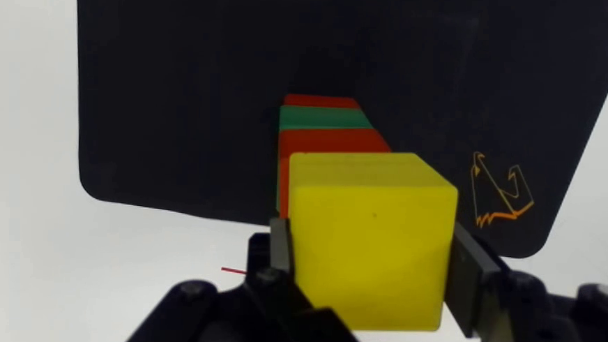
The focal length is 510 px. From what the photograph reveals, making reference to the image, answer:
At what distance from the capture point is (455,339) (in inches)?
17.18

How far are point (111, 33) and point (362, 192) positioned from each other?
0.257m

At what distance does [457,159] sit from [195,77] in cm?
19.7

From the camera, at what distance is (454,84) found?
36.1 centimetres

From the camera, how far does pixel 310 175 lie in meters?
0.166

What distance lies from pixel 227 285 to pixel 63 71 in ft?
0.668

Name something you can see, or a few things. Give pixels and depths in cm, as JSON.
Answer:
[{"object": "yellow cube", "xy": [374, 268], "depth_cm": 16.2}]

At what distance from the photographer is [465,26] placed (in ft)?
1.142

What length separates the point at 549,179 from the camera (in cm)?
38.9

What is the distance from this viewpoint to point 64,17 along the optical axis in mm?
340

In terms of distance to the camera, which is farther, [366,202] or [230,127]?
[230,127]

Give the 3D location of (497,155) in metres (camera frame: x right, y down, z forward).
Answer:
(0.140, -0.011, 0.380)

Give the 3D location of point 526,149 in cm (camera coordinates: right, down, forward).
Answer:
(16.1, -1.6, 38.0)

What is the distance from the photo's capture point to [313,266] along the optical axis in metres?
0.162

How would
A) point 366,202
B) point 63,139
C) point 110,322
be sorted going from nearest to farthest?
point 366,202
point 63,139
point 110,322

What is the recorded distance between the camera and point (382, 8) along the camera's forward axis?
34.2 cm

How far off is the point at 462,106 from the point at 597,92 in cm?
9.2

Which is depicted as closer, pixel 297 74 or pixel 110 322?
pixel 297 74
